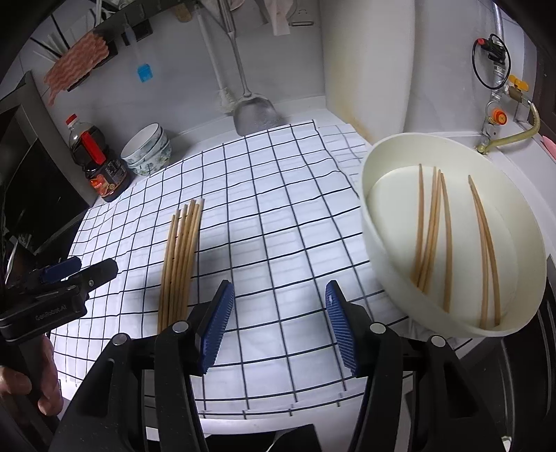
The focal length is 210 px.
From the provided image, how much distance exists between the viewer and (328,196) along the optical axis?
11.77 inches

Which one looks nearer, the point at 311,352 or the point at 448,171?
the point at 311,352

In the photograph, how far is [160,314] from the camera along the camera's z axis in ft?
0.777

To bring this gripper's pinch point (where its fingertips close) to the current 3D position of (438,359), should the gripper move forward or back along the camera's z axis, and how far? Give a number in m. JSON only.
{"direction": "back", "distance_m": 0.078}

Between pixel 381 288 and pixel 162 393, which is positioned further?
pixel 381 288

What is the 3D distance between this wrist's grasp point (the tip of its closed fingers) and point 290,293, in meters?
0.107

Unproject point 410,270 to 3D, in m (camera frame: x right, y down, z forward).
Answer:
(0.140, 0.036, 0.195)

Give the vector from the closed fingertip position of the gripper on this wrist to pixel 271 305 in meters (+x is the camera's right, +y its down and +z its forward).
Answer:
(-0.009, 0.039, 0.098)

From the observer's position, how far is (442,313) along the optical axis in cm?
11.6

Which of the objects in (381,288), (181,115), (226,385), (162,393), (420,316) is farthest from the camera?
(181,115)

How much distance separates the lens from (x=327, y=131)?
382 millimetres

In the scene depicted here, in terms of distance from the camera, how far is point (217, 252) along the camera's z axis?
0.281 metres

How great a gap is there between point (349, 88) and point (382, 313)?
0.416m

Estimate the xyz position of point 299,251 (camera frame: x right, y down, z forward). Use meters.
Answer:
(0.025, 0.018, 0.261)

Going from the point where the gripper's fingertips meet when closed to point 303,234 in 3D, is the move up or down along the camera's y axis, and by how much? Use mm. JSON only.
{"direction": "up", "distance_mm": 39}

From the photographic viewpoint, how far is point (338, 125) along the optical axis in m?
0.392

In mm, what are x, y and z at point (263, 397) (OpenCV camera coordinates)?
(-15, 159, 167)

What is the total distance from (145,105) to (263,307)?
20.81 inches

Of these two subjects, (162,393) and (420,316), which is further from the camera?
(420,316)

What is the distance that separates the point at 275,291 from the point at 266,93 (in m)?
0.463

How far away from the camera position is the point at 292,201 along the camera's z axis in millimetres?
308

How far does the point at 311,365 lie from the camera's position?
18.1 centimetres

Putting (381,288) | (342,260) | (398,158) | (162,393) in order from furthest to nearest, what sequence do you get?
(398,158) → (342,260) → (381,288) → (162,393)

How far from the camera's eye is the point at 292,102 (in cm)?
46.7

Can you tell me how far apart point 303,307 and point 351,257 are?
8.1 centimetres

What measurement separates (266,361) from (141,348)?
0.511ft

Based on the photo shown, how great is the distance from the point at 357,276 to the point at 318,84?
0.483m
